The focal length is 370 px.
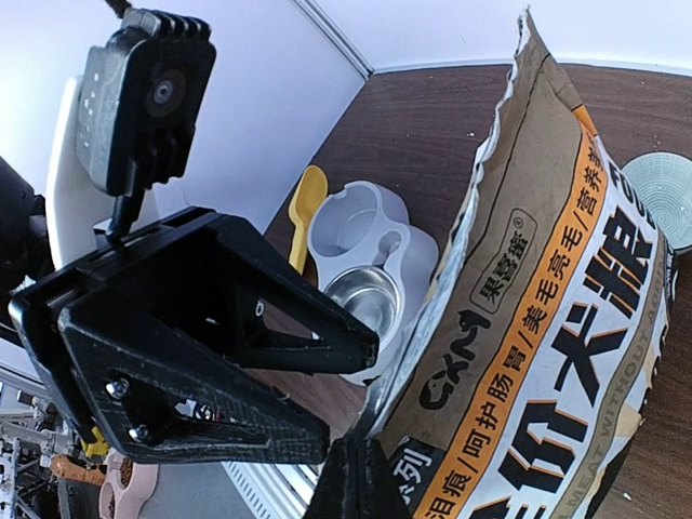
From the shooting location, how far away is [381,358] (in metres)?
0.392

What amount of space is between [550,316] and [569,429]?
5.5 cm

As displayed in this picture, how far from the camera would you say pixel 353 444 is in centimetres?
8.5

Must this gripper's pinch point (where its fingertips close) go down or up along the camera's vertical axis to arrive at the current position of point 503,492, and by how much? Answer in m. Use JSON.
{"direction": "down", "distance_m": 0.043}

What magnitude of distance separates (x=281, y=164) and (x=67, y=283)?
72.2cm

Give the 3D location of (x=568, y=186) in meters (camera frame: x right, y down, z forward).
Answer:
(0.090, -0.029, 0.133)

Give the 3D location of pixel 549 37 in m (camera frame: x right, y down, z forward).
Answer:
(0.318, -0.354, 0.456)

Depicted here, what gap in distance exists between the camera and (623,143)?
0.354 metres

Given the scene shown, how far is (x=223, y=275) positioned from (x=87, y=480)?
959 mm

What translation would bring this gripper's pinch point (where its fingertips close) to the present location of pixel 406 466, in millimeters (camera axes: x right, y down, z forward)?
(18, 22, 27)

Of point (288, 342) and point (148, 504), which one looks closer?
point (288, 342)

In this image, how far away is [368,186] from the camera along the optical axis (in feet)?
1.717

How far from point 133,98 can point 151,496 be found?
84.1 cm

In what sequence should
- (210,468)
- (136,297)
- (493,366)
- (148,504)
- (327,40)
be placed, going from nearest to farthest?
(136,297) < (493,366) < (210,468) < (148,504) < (327,40)

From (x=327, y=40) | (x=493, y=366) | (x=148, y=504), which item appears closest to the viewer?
(x=493, y=366)

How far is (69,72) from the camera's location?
1.502 ft

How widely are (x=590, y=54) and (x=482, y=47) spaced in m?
0.205

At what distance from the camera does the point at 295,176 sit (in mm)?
816

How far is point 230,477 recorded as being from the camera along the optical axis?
49.0cm

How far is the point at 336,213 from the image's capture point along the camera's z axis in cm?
56.7

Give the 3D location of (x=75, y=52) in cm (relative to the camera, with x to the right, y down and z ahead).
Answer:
(-49.4, -36.6, 45.1)

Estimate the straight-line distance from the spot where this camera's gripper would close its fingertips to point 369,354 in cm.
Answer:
3.9

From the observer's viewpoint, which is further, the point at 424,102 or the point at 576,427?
the point at 424,102

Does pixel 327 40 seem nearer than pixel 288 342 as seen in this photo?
No

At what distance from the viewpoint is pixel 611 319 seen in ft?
0.451

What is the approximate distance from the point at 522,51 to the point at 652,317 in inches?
5.65

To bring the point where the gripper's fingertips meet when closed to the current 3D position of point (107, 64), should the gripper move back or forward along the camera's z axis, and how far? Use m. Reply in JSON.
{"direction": "back", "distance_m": 0.023}
